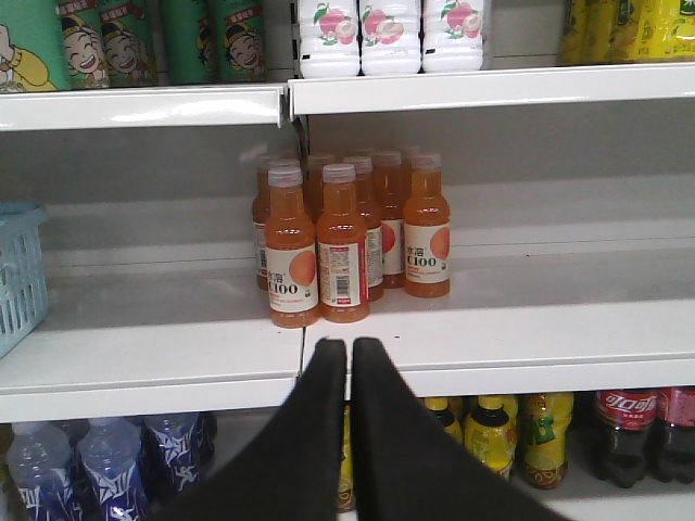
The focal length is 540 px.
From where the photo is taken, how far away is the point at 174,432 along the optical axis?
2.454ft

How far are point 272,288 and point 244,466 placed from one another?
0.602 m

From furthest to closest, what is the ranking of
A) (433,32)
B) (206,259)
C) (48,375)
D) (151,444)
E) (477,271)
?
1. (206,259)
2. (477,271)
3. (151,444)
4. (48,375)
5. (433,32)

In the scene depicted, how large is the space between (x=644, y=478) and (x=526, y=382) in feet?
1.310

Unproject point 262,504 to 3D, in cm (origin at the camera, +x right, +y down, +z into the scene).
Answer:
(-0.9, 2.9, 6.0)

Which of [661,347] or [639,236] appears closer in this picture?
[661,347]

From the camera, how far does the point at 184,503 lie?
0.061 meters

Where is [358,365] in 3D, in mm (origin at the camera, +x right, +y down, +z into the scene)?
(3, 23, 101)

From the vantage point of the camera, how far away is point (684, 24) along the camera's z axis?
54.9cm

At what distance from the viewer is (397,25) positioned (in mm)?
543

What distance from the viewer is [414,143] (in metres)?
0.847

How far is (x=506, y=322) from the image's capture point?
0.663 m

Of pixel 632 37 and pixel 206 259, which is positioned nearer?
pixel 632 37

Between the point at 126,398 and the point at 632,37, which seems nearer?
the point at 126,398

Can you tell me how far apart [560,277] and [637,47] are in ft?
1.101

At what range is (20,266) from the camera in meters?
0.651

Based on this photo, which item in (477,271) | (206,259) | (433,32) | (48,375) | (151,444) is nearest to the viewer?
(433,32)

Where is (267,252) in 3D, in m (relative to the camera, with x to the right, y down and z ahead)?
(-0.094, 0.009, 0.655)

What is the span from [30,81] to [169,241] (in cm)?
40.2

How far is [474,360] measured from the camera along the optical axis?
1.904ft

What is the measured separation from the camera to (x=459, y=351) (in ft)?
1.974

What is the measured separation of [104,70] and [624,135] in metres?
0.745

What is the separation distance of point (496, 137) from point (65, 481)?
77.1 cm
